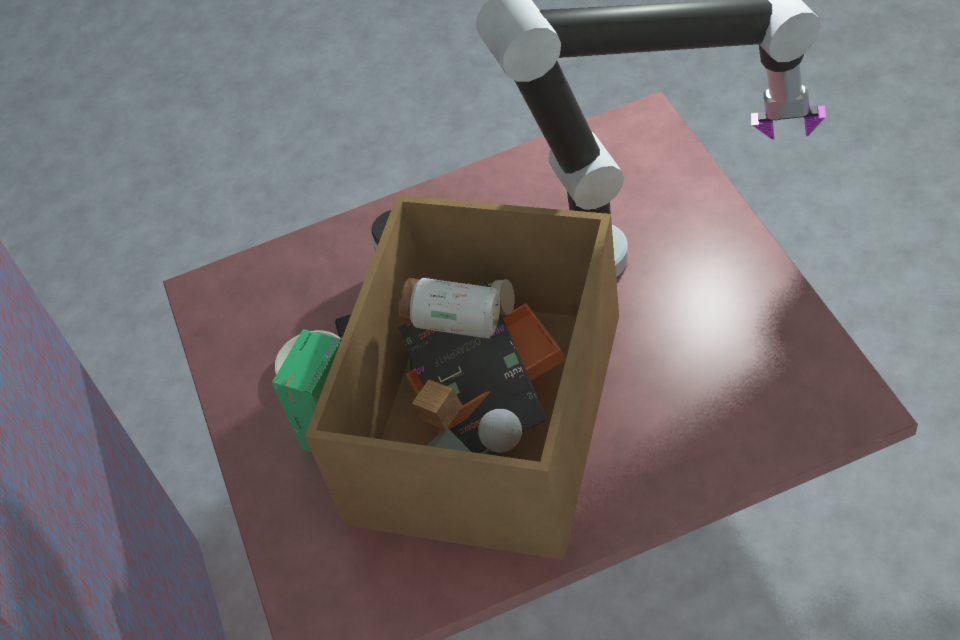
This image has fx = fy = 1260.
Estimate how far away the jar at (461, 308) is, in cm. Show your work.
Actual size ≈ 13.1 cm
Edges: (399, 300), (498, 314)
Size in the image = √((498 − 399)² + (314 − 300)²) = 100 px
Distance = focal length × actual size ÷ size in the image = 1260 × 13.1 ÷ 100 = 165.1 cm
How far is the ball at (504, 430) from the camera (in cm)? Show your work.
Actual size ≈ 5.5 cm
Edges: (478, 430), (521, 430)
Size in the image = 521 − 478 = 43 px
Distance = focal length × actual size ÷ size in the image = 1260 × 5.5 ÷ 43 = 161.2 cm
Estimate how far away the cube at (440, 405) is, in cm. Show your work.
Actual size ≈ 5.5 cm
Edges: (419, 392), (455, 415)
Size in the image = √((455 − 419)² + (415 − 392)²) = 43 px
Distance = focal length × actual size ÷ size in the image = 1260 × 5.5 ÷ 43 = 161.2 cm
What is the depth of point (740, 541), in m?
2.408
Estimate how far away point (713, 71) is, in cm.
322.7
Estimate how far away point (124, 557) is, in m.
1.823
